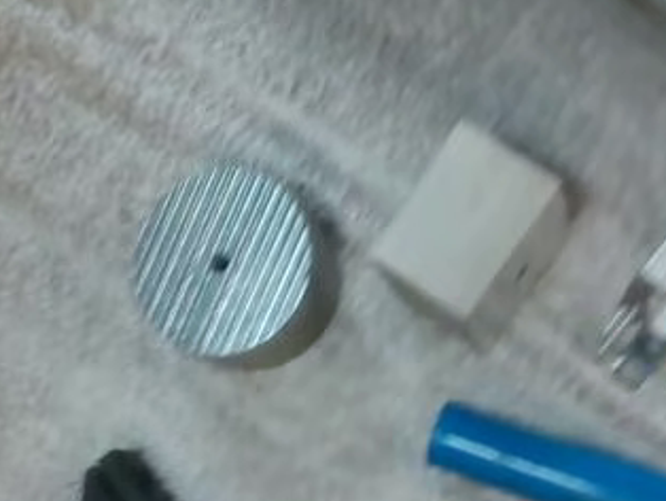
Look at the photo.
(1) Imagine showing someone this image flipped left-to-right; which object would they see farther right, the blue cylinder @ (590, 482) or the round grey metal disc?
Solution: The round grey metal disc
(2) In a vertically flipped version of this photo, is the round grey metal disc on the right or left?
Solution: Left
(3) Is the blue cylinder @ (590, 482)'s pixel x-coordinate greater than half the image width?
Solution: Yes
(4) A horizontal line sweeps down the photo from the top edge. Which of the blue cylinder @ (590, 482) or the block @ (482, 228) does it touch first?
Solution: The block
